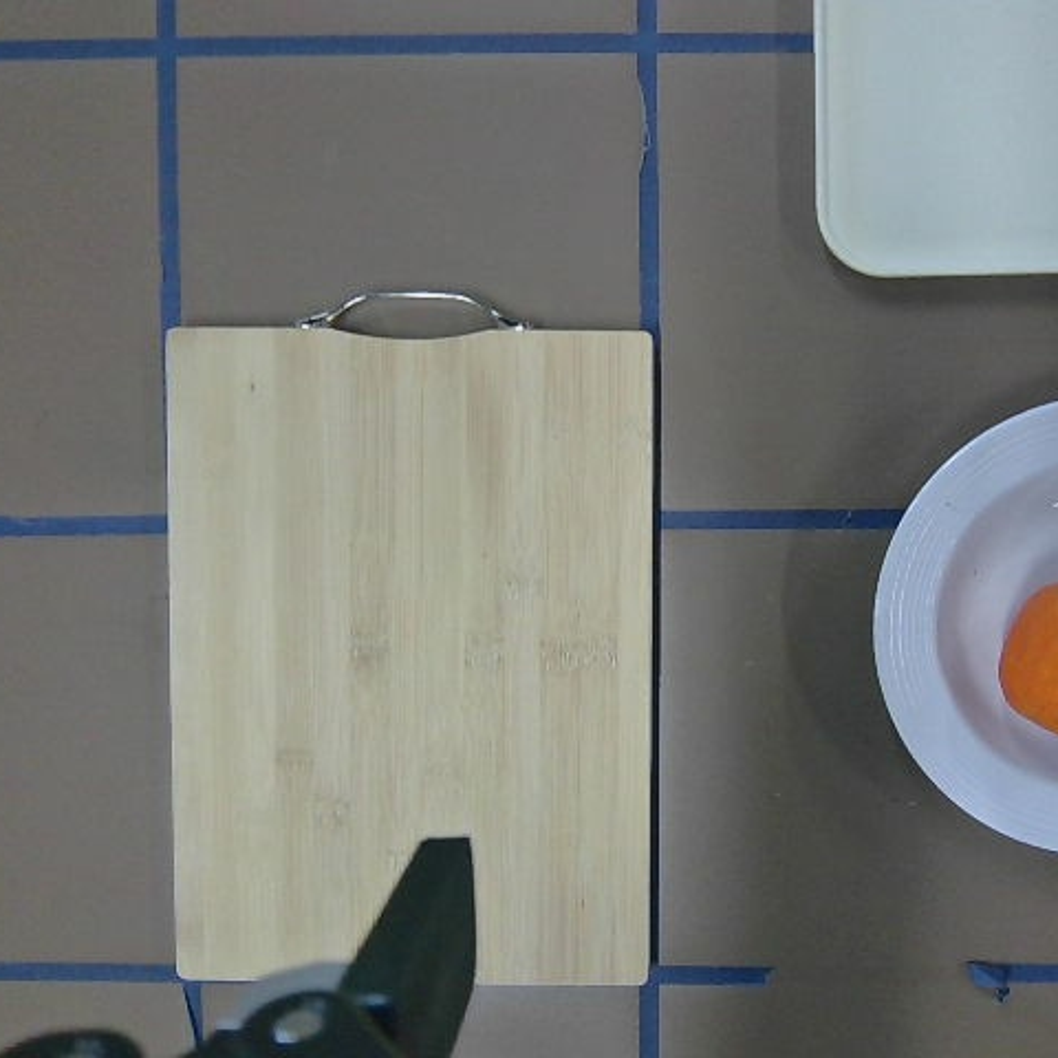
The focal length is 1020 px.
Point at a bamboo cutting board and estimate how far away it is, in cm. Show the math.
Pixel: (413, 523)
Edge pixels: (173, 655), (651, 655)
Size in pixels = 651 - 173 = 478 px
True size ≈ 24.2 cm
Distance from the camera = focal length × true size / size in pixels = 1020 × 24.2 / 478 = 51.6 cm
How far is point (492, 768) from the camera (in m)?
0.518
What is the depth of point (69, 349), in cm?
52.0
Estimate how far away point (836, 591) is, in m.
0.525
